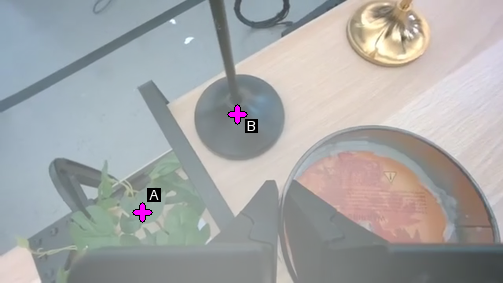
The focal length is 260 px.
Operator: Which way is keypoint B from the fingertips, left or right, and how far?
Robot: 2.2cm left
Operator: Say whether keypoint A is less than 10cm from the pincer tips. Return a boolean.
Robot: False
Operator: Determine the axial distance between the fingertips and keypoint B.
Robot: 8.1cm
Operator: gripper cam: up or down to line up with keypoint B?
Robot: Up
